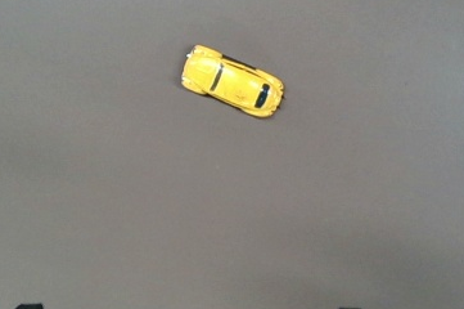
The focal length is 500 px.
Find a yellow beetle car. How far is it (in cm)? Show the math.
Location: (234, 83)
Endpoints: (186, 63), (281, 102)
Span in the image = √((281 - 186)² + (102 - 63)²) = 103 px
Real span ≈ 10.6 cm
Distance from the camera = focal length · real span / span in the image = 500 · 10.6 / 103 = 51.5 cm
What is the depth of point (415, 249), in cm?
54.5
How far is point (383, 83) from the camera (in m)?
0.522
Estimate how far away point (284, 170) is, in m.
0.542
